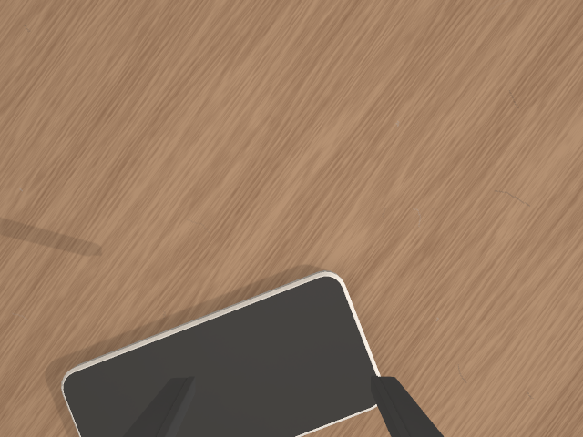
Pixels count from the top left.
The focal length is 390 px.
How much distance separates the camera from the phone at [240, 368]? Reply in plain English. Judging by eye, the phone at [240, 368] is 201 millimeters from the camera.
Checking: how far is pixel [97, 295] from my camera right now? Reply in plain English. In camera coordinates, pixel [97, 295] has a depth of 209 millimeters.
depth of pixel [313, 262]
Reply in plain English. Along the camera's viewing axis, pixel [313, 262] is 208 millimeters out.
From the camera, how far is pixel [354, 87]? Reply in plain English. In camera coordinates, pixel [354, 87] has a depth of 207 millimeters.
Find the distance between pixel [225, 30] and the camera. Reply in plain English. The distance from the camera to pixel [225, 30] comes out to 207 millimeters.
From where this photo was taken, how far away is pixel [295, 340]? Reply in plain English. The z-distance from the camera to pixel [295, 340] is 200 millimeters.
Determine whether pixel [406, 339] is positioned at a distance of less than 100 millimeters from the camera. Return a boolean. False
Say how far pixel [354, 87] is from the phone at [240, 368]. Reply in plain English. In the real scene, pixel [354, 87] and the phone at [240, 368] are separated by 158 millimeters, point to point.
